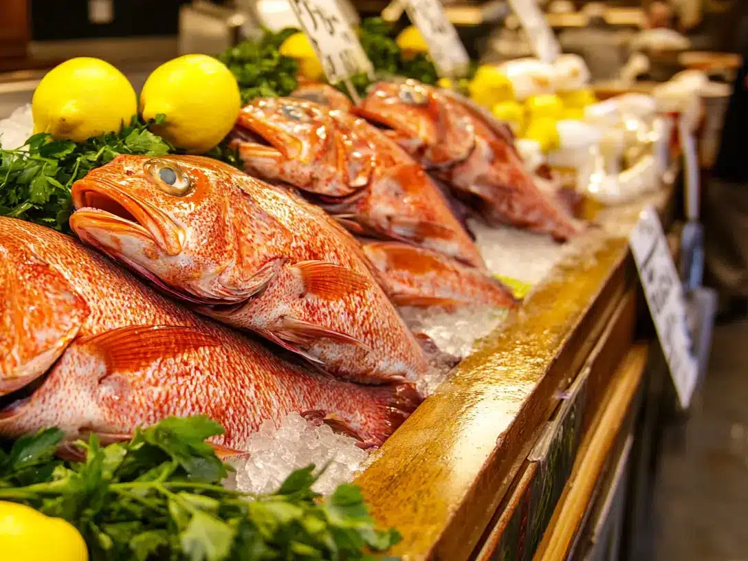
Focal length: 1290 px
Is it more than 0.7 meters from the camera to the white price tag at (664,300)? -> Yes
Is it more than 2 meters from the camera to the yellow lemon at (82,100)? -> No
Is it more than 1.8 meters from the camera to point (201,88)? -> No
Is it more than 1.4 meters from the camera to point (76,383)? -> No
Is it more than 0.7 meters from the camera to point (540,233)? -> Yes
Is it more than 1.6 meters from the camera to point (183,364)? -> No
